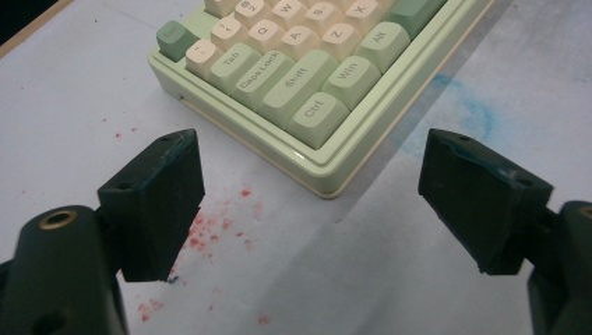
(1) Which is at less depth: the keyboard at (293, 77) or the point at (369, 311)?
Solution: the point at (369, 311)
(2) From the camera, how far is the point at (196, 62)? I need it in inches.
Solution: 6.1 inches
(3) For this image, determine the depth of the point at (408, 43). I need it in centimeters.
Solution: 13.9 centimeters
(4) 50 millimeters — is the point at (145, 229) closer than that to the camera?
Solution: nope
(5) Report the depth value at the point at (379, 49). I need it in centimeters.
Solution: 13.1 centimeters
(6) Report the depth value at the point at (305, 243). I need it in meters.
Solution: 0.130 meters
